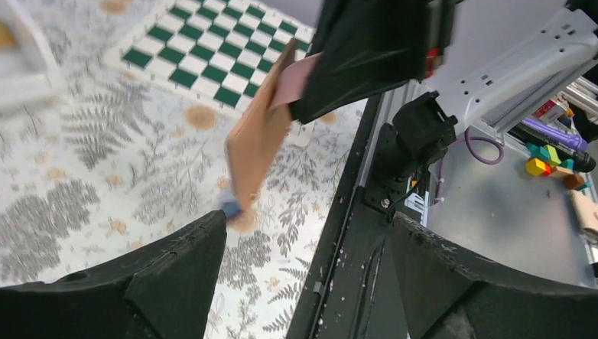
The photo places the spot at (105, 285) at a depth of 6.8 centimeters.
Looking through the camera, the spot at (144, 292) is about 7.8 centimeters away.
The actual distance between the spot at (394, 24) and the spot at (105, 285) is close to 18.6 centimeters.
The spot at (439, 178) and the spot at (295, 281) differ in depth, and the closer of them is the spot at (295, 281).
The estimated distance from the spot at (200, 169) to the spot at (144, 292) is 39.0 centimeters.
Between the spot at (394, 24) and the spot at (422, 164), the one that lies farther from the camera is the spot at (422, 164).
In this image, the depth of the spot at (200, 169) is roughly 45.4 centimeters.
